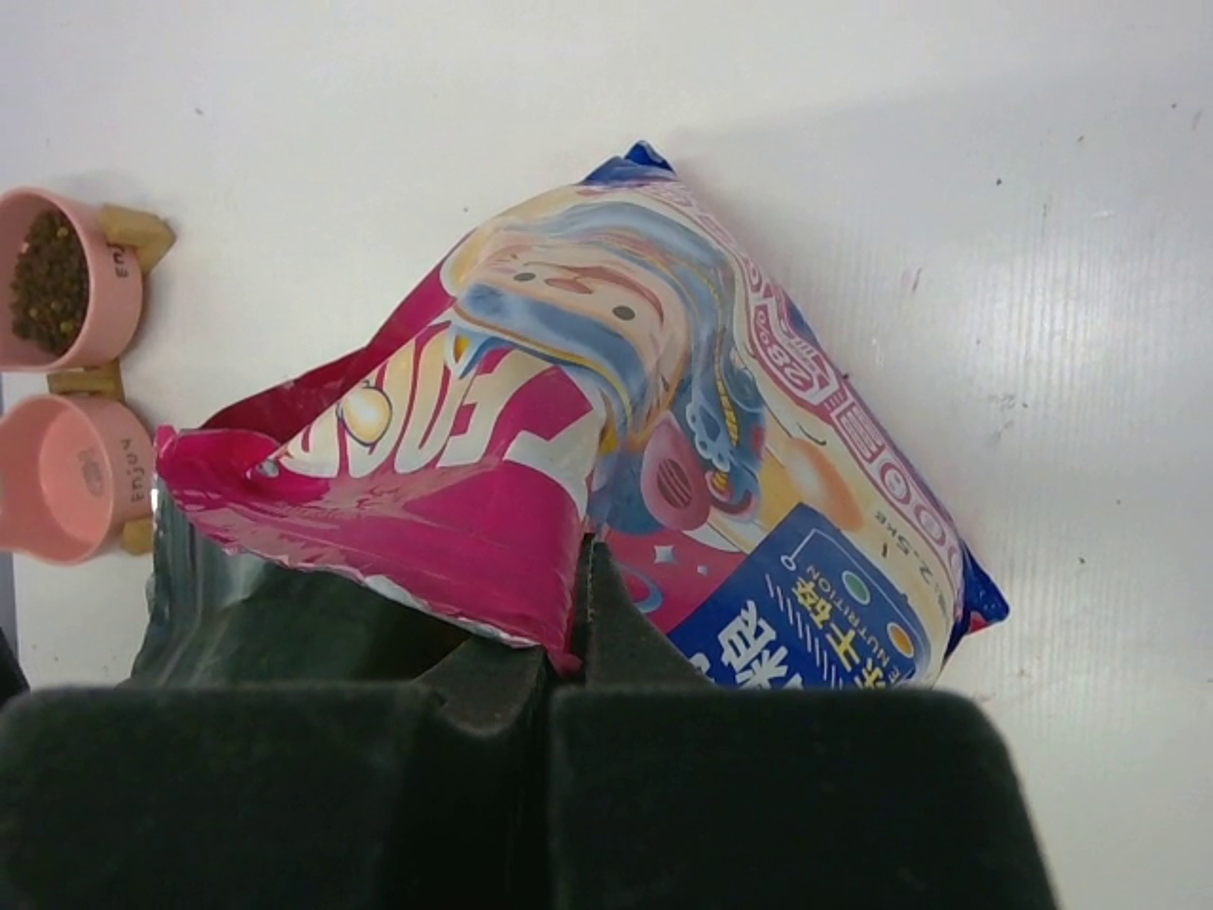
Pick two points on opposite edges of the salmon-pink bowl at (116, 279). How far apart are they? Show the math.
Real size ≈ 11.4 cm
Edge pixels: (72, 201), (72, 366)
Size in pixels = 366 - 201 = 165 px
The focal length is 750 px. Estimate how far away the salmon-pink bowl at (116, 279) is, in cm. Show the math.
Depth = focal length * real size / size in pixels = 750 * 11.4 / 165 = 51.8 cm
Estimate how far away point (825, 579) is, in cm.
22.9
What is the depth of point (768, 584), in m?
0.209
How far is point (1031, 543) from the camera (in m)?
0.383
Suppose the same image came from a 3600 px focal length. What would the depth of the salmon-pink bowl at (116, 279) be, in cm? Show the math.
Depth = focal length * real size / size in pixels = 3600 * 11.4 / 165 = 248.7 cm
